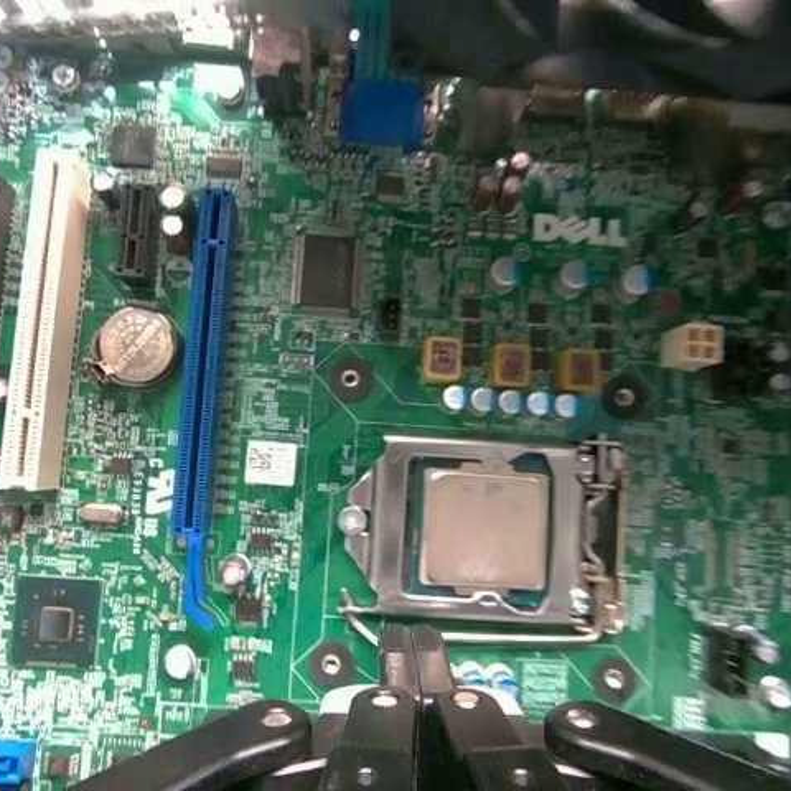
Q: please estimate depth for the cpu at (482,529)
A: 16.7 cm
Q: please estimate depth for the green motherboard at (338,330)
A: 17.6 cm
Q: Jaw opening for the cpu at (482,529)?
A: 3.2 cm
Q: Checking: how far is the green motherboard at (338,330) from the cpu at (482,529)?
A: 6.5 cm
